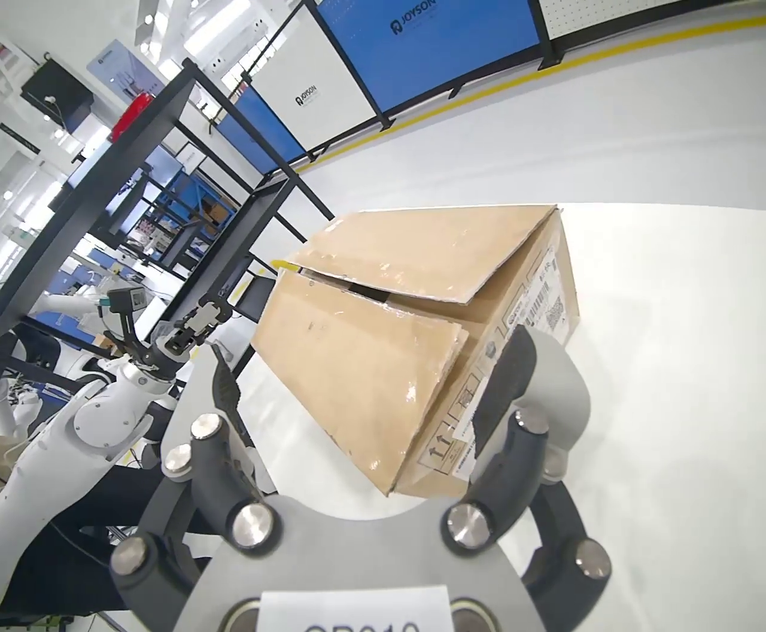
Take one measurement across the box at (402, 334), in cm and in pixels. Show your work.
True span ~ 23.7 cm
Edges: (332, 439), (489, 206)
Apparent span = sqrt((489 - 332)**2 + (439 - 206)**2) = 281 px
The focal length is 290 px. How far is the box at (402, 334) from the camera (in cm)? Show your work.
Depth = focal length * true span / apparent span = 290 * 23.7 / 281 = 24.5 cm
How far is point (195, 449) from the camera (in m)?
0.07
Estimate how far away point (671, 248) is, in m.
0.29
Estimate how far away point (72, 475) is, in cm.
38.0
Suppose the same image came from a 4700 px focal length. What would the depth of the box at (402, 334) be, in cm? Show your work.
Depth = focal length * true span / apparent span = 4700 * 23.7 / 281 = 396.4 cm
